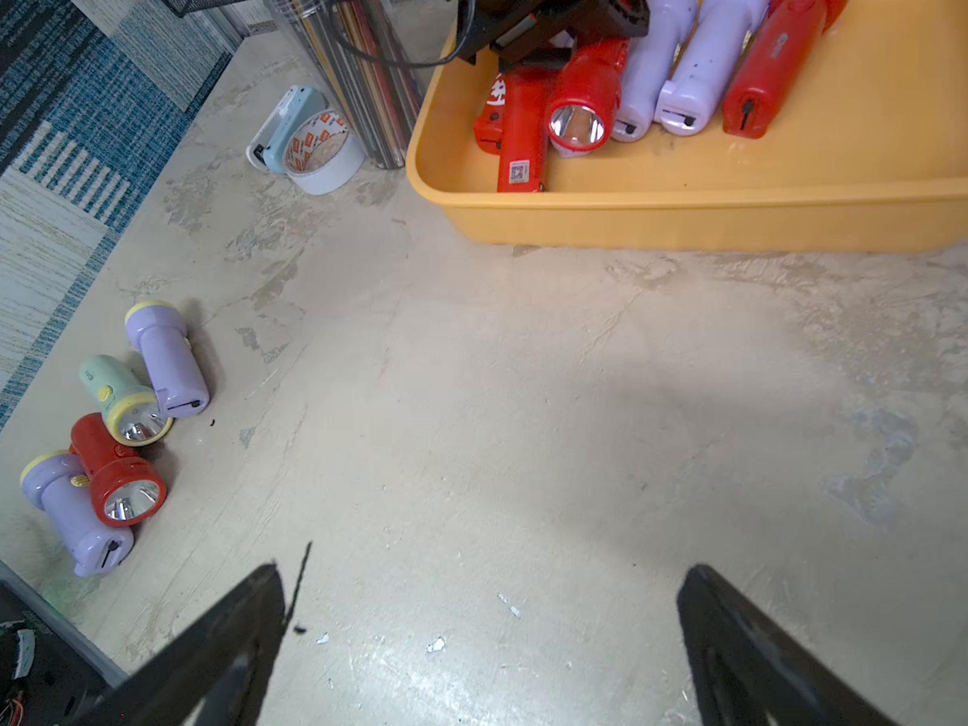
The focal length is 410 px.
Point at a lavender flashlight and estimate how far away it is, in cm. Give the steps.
Location: (156, 328)
Edges: (146, 301), (186, 416)
Size in pixels = √((186 - 146)² + (416 - 301)²) = 122 px
Physical size ≈ 11.8 cm
Depth = focal length × physical size / size in pixels = 410 × 11.8 / 122 = 39.7 cm
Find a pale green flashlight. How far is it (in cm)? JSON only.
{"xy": [131, 412], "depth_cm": 36.2}
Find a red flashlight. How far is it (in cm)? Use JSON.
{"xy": [127, 488], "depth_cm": 33.2}
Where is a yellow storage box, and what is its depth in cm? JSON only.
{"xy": [922, 125], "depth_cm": 26.0}
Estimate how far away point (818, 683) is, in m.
0.063
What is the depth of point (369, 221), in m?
0.402
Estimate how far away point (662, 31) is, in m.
0.311
